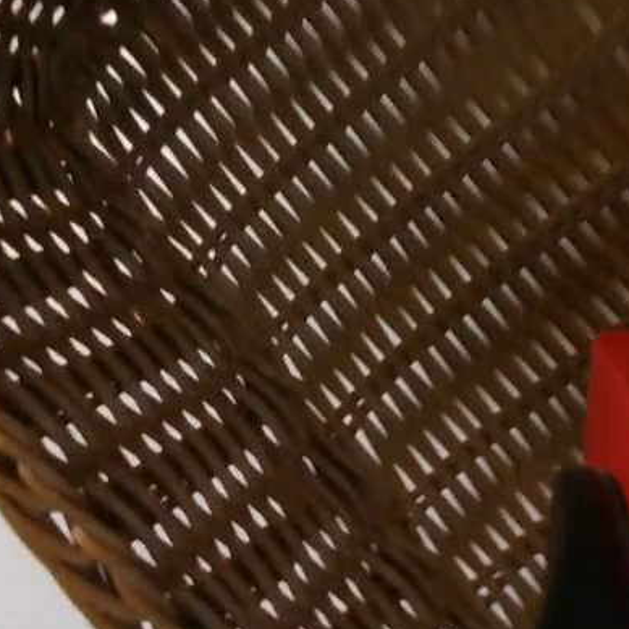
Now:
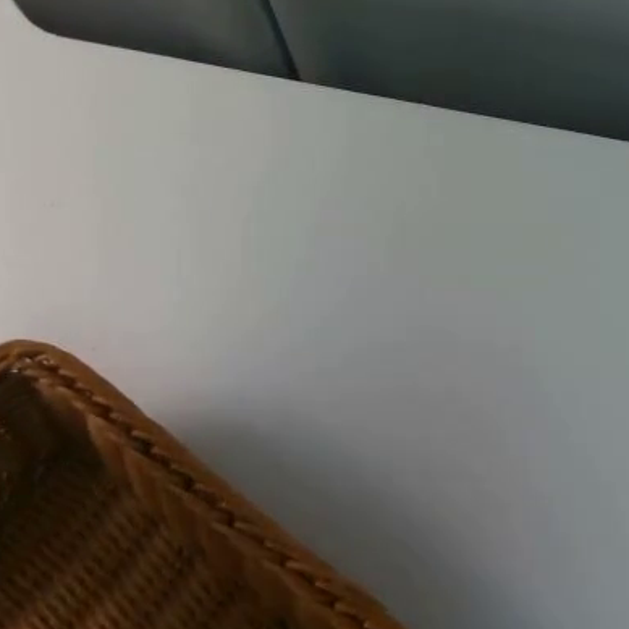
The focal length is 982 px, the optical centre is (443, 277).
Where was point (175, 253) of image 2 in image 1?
out of view
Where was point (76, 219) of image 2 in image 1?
out of view
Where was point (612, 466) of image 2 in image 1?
out of view
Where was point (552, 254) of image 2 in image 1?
out of view
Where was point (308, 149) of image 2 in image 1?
out of view
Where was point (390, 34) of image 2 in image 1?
out of view
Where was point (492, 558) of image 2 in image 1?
out of view
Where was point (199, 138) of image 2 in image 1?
out of view
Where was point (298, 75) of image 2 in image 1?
out of view
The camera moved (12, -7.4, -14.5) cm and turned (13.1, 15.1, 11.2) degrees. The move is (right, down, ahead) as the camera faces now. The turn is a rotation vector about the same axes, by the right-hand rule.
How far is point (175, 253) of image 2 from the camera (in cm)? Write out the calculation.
Same point in image 1: out of view, so can't triangulate
Estimated depth ~ 50.1 cm
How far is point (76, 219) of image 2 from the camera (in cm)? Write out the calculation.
Same point in image 1: out of view, so can't triangulate
Estimated depth ~ 50.9 cm
